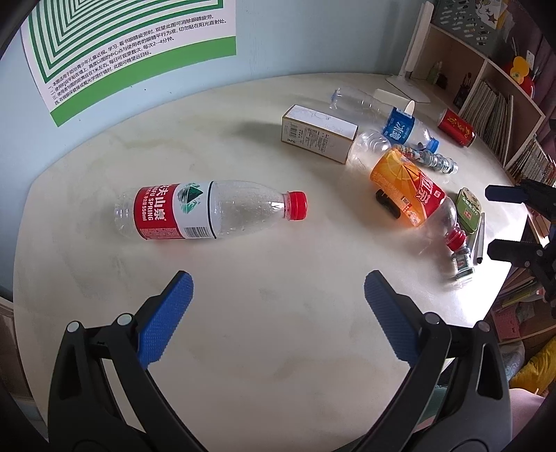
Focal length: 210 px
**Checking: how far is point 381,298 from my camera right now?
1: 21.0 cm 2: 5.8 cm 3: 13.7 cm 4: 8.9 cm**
4

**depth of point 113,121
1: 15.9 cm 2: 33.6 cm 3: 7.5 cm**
2

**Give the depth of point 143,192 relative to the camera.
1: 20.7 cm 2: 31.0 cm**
1

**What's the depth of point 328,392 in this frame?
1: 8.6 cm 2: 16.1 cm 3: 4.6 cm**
2

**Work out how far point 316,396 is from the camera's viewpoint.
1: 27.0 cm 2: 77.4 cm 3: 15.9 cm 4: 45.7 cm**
3

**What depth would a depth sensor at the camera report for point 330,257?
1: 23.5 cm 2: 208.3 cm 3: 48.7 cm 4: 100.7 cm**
1

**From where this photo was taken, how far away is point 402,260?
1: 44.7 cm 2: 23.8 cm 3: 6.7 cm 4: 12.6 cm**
2

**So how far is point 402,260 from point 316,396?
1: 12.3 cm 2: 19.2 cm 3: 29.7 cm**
2

